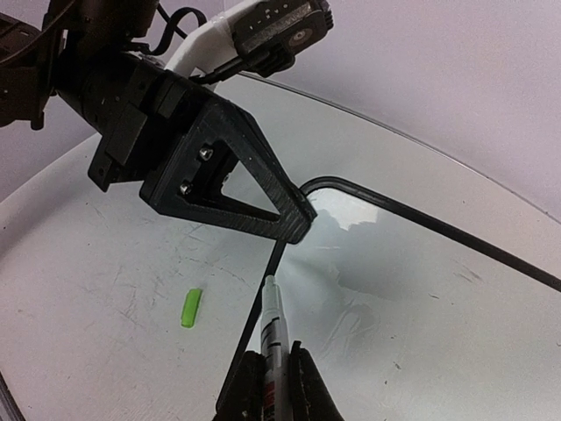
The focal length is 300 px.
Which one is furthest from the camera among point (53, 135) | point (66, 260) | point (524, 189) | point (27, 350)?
point (53, 135)

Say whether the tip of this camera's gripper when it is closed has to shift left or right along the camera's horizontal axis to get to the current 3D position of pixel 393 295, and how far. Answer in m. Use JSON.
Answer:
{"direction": "right", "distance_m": 0.058}

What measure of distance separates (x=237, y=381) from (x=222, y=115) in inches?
4.29

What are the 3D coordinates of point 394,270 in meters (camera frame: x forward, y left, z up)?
(0.138, -0.059, -0.029)

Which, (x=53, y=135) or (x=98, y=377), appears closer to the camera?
(x=98, y=377)

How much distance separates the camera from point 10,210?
397 millimetres

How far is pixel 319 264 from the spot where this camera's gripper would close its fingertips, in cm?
6.9

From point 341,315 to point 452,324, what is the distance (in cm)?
6.1

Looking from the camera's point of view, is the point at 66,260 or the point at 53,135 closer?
the point at 66,260

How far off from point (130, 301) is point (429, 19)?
2.008 feet

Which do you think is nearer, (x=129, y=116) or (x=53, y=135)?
(x=129, y=116)

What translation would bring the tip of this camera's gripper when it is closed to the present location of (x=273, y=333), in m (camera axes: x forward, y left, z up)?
(0.004, 0.002, 0.009)

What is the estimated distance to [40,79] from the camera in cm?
13.5

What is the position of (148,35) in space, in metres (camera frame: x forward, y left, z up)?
(0.563, 0.283, 0.398)

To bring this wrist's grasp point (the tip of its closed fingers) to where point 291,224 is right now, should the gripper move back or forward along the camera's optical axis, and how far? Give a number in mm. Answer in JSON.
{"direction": "forward", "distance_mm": 54}

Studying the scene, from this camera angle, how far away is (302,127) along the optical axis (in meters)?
0.531

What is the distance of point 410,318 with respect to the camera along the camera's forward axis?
13.8 cm

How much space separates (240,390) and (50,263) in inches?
15.75

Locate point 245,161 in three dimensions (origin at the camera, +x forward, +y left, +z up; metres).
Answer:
(0.140, 0.013, 0.023)

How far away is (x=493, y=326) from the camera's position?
119 mm

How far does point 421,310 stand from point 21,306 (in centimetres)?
43.9

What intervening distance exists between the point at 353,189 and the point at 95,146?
551mm

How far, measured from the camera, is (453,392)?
5.22 inches

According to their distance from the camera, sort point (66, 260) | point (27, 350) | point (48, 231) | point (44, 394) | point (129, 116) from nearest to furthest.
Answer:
1. point (129, 116)
2. point (44, 394)
3. point (27, 350)
4. point (66, 260)
5. point (48, 231)

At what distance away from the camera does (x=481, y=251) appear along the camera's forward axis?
0.390 feet

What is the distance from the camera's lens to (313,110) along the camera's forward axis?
576mm

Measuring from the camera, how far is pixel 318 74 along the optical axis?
2.038 feet
